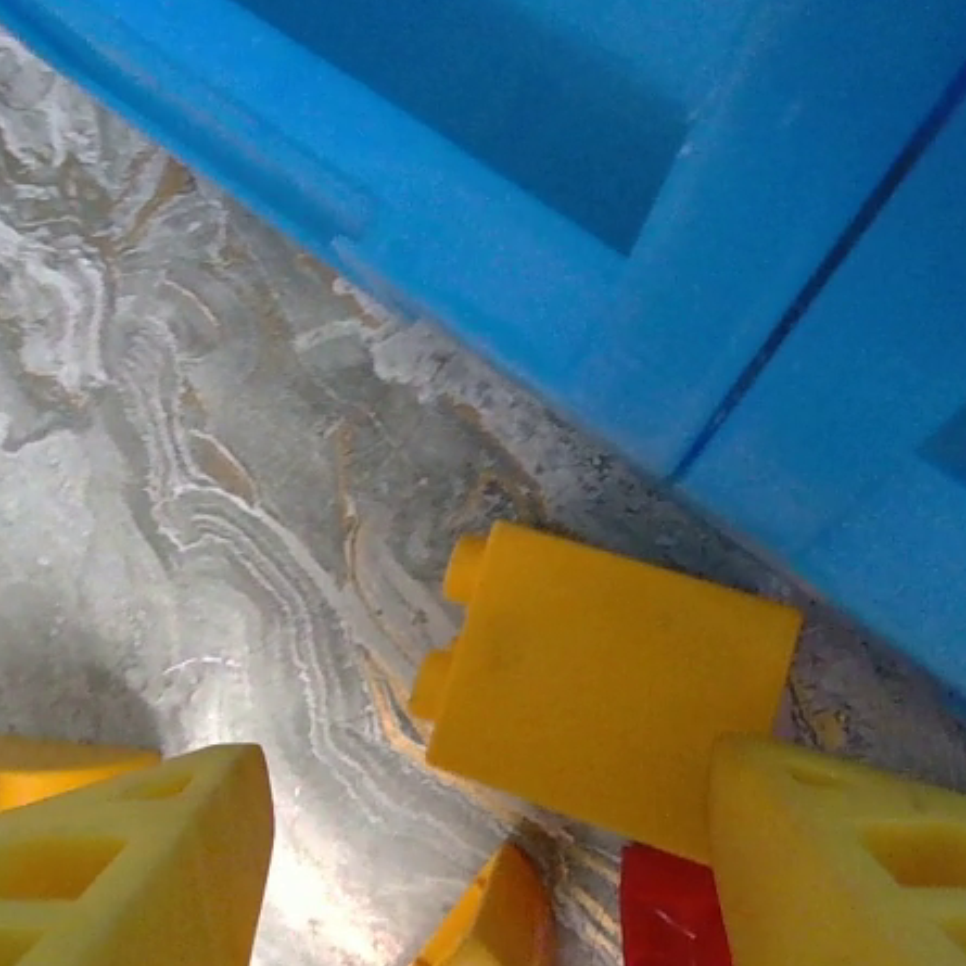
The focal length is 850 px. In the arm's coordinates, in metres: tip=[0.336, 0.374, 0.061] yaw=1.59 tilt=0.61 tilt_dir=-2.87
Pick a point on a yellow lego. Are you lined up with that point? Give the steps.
Yellow lego: pixel (587, 691)
Where the gripper would land if lowered straight down: (501, 764)
Gap right in the picture ≈ 0.011 m
Gap up in the picture ≈ 0.009 m
Picture right, in the arm's axes = (cos(yaw), sin(yaw)) = (cos(1.59), sin(1.59)) = (-0.019, 1.000)
Picture up, in the arm's axes = (-sin(yaw), cos(yaw)) = (-1.000, -0.019)
Move = gap right × picture right + gap up × picture up = 0.011 × (-0.019, 1.000) + 0.009 × (-1.000, -0.019) = (-0.009, 0.011) m
Target = tip + move = (0.336, 0.374) + (-0.009, 0.011) = (0.327, 0.385) m
Length of the move = √((-0.009)² + 0.011²) = 0.014 m
Lined up (within 0.02 m)? 0.014 < 0.02, so yes
